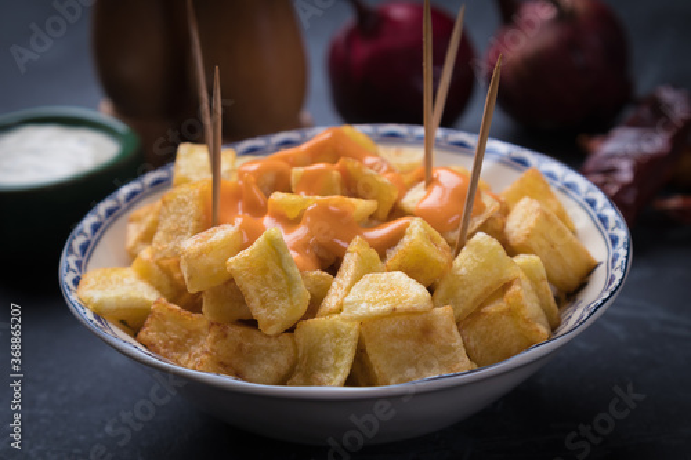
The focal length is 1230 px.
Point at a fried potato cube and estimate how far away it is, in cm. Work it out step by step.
Pixel: (413, 347)
Opposite edges: (358, 355), (462, 341)
Size in pixels = sqrt((462 - 358)**2 + (355 - 341)**2) = 105 px
True size ~ 3.1 cm
Distance = focal length * true size / size in pixels = 1230 * 3.1 / 105 = 36.3 cm
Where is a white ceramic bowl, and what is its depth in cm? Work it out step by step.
Pixel: (375, 402)
Opposite edges: (93, 332), (623, 278)
Size in pixels = sqrt((623 - 93)**2 + (332 - 278)**2) = 533 px
True size ~ 16.0 cm
Distance = focal length * true size / size in pixels = 1230 * 16.0 / 533 = 36.9 cm
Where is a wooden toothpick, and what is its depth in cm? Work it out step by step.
Pixel: (478, 155)
Opposite edges: (456, 254), (500, 55)
Size in pixels = sqrt((500 - 456)**2 + (254 - 55)**2) = 204 px
True size ~ 6.3 cm
Distance = focal length * true size / size in pixels = 1230 * 6.3 / 204 = 38.0 cm
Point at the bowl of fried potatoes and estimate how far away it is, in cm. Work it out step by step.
Pixel: (346, 278)
Opposite edges: (64, 286), (628, 270)
Size in pixels = sqrt((628 - 64)**2 + (286 - 270)**2) = 564 px
True size ~ 17.5 cm
Distance = focal length * true size / size in pixels = 1230 * 17.5 / 564 = 38.2 cm
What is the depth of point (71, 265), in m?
0.410
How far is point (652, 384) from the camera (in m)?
0.431
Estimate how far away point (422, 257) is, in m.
0.378
